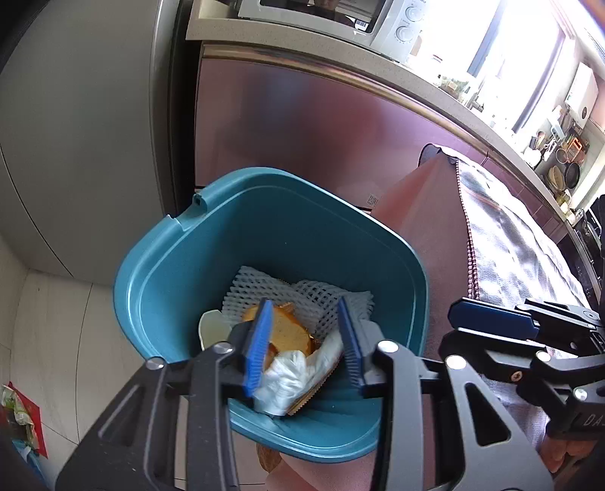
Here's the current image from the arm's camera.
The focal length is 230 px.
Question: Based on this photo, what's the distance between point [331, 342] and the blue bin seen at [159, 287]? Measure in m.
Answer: 0.163 m

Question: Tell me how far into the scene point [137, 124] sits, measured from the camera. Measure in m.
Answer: 0.256 m

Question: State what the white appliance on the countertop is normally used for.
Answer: It is normally used for heating food.

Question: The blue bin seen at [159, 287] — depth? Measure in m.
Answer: 0.141 m

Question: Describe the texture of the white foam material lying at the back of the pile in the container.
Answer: It has an open, net-like mesh texture.

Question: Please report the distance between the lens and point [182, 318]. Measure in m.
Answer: 0.192 m

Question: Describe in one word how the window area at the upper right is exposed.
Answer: Overexposed

